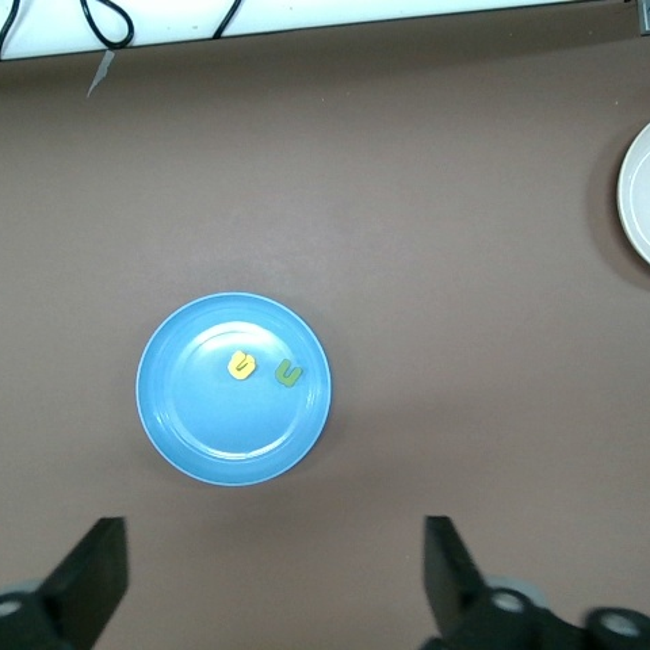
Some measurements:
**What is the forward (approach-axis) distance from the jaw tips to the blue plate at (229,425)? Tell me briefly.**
That'd be 381 millimeters.

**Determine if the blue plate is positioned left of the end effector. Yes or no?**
Yes.

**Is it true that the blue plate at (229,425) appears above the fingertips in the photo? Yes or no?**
Yes.

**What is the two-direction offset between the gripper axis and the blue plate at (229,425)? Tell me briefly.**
Move 75 millimeters to the left and 71 millimeters down.

